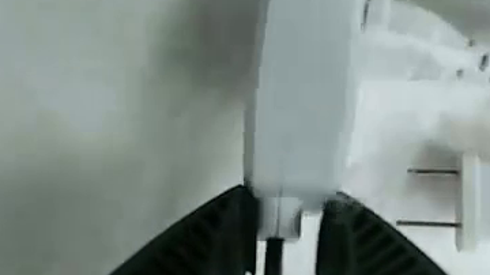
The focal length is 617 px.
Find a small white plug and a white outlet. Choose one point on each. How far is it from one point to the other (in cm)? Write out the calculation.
Small white plug: at (278, 215), depth ≈ 13.1 cm
White outlet: at (301, 78), depth ≈ 13.3 cm
Offset in the image plane ≈ 3.0 cm
Depth offset = 13.3 − 13.1 = 0.2 cm
Total distance = √(offset in the image plane² + depth offset²) = √(3.0² + 0.2²) = 3.0 cm
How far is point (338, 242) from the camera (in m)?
0.122
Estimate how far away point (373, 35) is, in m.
0.139
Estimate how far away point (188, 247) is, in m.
0.113
